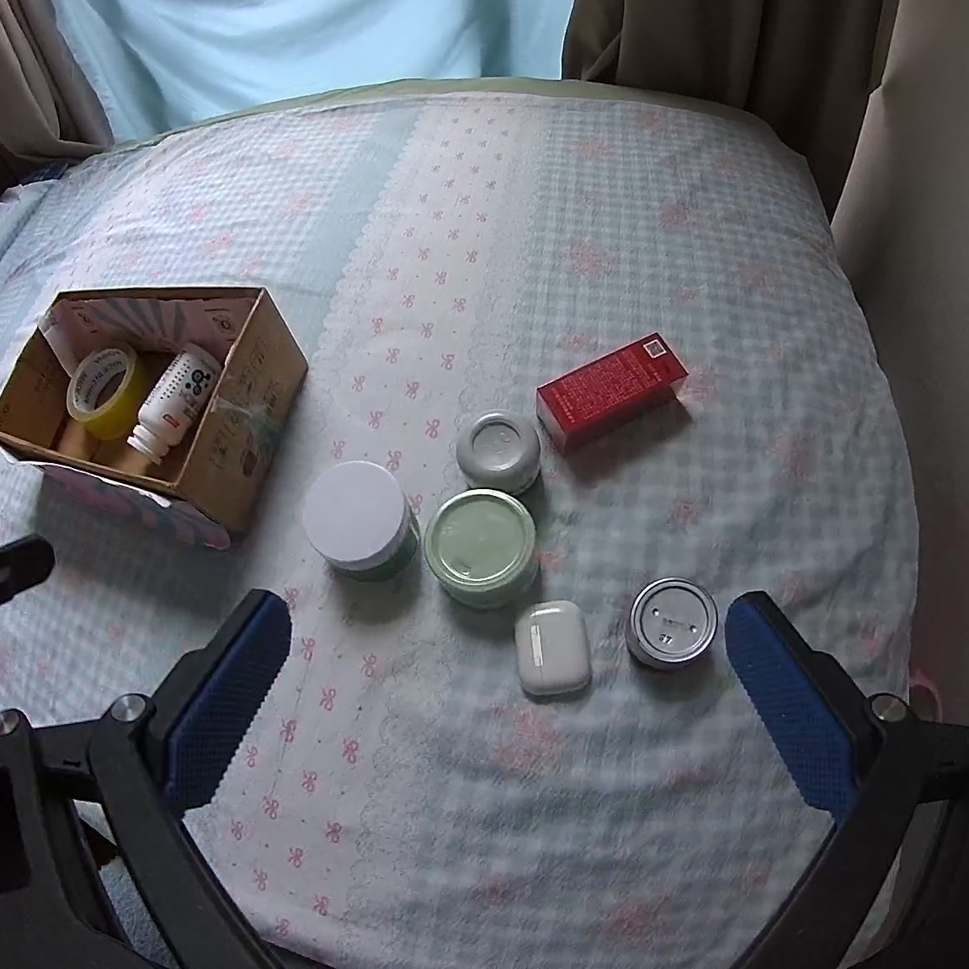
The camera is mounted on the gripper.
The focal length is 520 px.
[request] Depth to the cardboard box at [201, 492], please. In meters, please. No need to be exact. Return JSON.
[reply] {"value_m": 0.30}
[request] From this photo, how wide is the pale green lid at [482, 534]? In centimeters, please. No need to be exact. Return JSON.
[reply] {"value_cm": 7}
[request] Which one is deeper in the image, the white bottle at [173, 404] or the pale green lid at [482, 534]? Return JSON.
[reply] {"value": "white bottle"}
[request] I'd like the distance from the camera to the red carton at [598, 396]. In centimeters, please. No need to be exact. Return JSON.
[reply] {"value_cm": 34}
